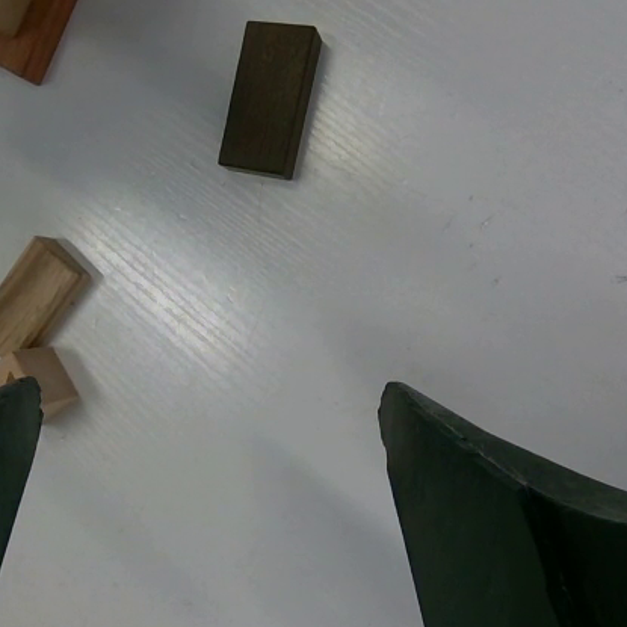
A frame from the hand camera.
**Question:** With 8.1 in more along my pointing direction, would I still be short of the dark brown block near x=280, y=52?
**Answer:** No.

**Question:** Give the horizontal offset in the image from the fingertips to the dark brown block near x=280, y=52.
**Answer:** Right: 0.024 m.

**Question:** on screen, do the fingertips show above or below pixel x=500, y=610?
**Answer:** Above.

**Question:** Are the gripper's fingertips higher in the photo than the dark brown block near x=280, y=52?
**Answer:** No.

